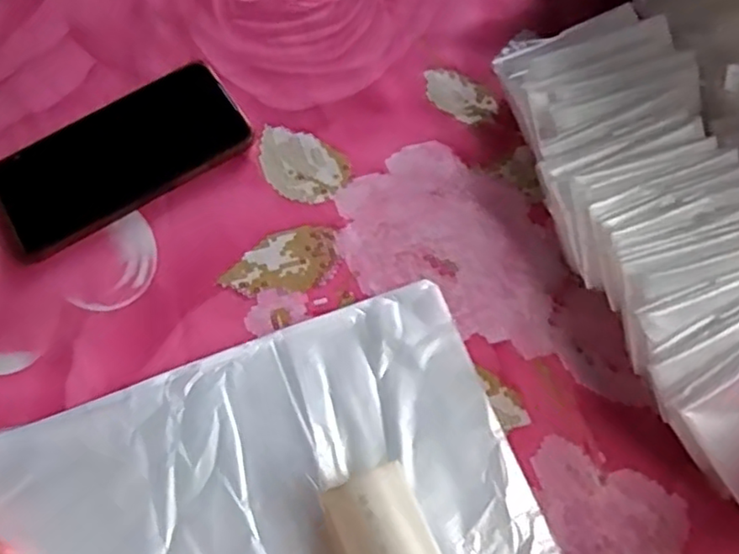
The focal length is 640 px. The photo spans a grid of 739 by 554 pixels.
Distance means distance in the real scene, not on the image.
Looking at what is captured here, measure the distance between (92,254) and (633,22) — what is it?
35.1 centimetres

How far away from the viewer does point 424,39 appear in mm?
445

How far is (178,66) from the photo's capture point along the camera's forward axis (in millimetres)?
411

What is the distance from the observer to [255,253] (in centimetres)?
37.7

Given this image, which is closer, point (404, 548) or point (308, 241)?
point (404, 548)

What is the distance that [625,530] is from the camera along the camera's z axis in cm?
35.0

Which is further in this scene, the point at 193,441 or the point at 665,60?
the point at 665,60

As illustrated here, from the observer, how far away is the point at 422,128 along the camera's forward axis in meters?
0.419

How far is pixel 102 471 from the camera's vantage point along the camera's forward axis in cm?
31.7

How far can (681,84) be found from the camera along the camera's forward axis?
1.303 ft

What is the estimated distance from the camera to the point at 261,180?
39.4cm

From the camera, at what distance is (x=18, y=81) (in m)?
0.402

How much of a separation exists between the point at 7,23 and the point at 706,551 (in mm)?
528

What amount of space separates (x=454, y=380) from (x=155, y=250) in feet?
0.607

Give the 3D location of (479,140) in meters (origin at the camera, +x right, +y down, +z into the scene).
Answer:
(0.066, -0.086, 0.418)

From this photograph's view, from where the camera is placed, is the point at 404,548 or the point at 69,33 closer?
the point at 404,548

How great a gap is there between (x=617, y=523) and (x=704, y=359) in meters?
0.090

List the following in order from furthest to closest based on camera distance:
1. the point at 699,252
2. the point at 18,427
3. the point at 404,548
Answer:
the point at 699,252 > the point at 18,427 > the point at 404,548

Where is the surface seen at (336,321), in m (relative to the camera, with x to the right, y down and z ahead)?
(-0.019, 0.024, 0.358)

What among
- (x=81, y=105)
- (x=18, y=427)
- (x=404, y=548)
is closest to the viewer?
(x=404, y=548)

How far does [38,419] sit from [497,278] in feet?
0.879

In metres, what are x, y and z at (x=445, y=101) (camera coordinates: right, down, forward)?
(0.047, -0.114, 0.426)
